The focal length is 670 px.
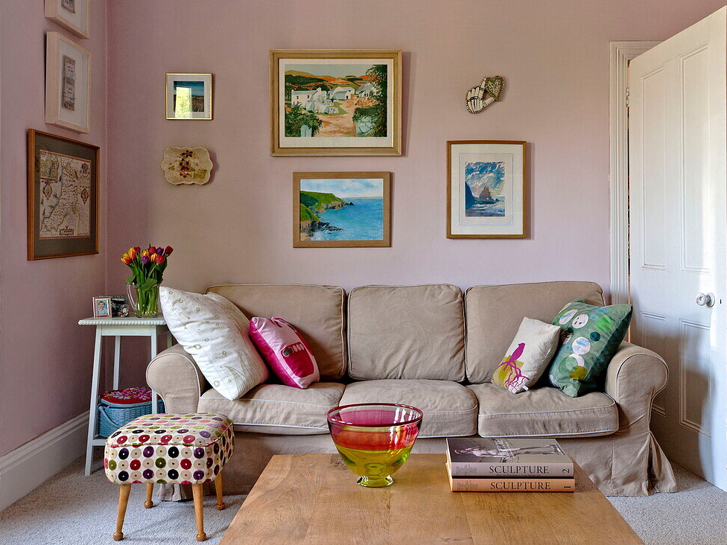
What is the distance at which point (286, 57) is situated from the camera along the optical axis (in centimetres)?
366

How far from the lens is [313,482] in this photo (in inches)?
73.7

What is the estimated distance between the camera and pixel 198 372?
2830 millimetres

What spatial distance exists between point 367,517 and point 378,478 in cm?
21

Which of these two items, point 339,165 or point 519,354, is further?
point 339,165

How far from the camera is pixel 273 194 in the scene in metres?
3.71

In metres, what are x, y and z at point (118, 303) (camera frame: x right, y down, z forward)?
(-1.23, 0.16, 3.36)

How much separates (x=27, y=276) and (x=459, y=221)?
217 centimetres

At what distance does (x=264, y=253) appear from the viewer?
3727 millimetres

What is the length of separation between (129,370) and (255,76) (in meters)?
1.78

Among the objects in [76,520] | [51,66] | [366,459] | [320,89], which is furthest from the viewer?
[320,89]

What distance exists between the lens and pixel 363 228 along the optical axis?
3.71 metres

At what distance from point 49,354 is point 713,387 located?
303 centimetres

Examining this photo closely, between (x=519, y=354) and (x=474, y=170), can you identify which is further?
(x=474, y=170)

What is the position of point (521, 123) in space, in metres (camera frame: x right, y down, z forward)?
(0.87, -0.82, 3.70)

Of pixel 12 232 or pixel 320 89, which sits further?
pixel 320 89

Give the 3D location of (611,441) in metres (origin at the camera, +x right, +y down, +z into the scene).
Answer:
(1.05, 0.72, 2.85)

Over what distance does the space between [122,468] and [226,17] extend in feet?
8.14

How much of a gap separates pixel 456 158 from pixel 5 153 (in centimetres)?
220

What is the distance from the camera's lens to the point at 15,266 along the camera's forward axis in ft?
9.39

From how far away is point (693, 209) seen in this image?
120 inches

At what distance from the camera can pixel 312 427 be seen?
9.04 feet

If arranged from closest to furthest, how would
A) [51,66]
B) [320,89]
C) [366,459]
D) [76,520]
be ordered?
[366,459]
[76,520]
[51,66]
[320,89]
